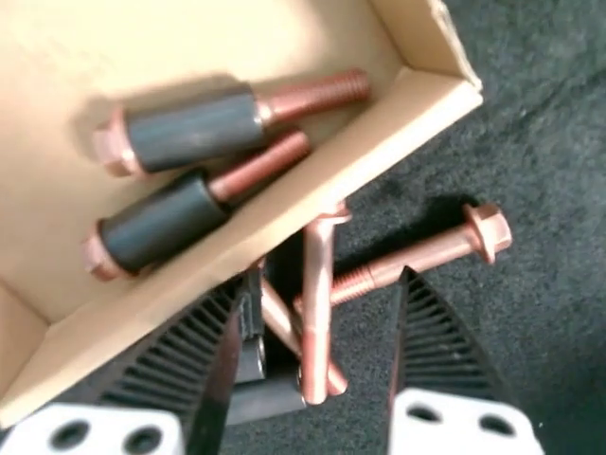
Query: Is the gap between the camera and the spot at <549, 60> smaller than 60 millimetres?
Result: No.
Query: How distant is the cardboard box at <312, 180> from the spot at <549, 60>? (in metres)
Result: 0.087 metres.
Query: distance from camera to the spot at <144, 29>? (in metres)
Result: 0.132 metres.
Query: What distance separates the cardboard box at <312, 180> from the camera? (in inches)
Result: 5.0 inches.
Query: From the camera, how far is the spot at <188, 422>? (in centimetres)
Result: 7.5 centimetres.
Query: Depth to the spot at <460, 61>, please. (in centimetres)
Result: 11.3 centimetres.
